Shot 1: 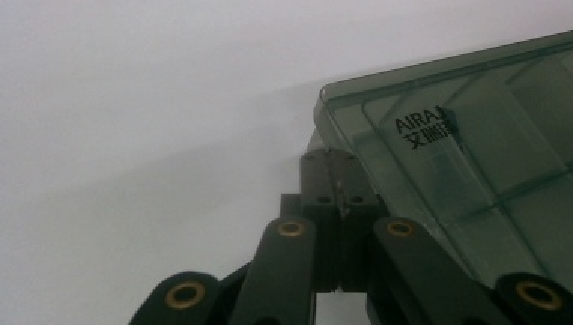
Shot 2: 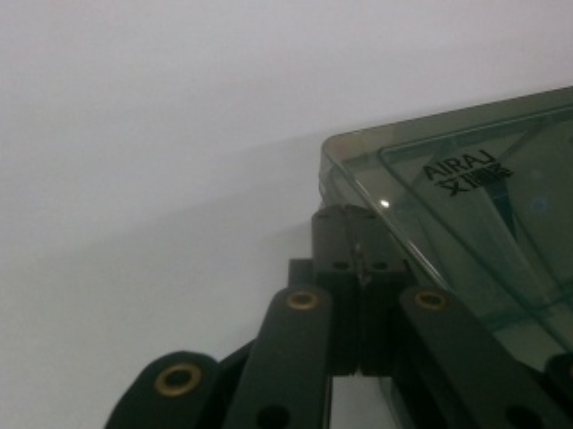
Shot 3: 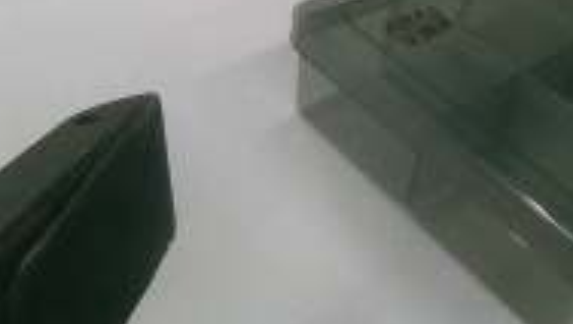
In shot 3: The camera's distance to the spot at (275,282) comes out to 21 centimeters.
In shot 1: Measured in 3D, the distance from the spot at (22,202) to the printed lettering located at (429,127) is 17 centimeters.
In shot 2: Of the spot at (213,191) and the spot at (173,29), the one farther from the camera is the spot at (173,29).
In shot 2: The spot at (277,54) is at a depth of 20 centimeters.
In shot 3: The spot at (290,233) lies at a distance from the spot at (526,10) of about 12 centimeters.
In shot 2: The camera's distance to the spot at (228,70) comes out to 19 centimeters.
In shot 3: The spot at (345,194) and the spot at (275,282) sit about 4 centimeters from each other.
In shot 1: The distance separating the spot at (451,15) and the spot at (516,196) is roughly 16 centimeters.
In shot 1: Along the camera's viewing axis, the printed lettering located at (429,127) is 14 centimeters out.
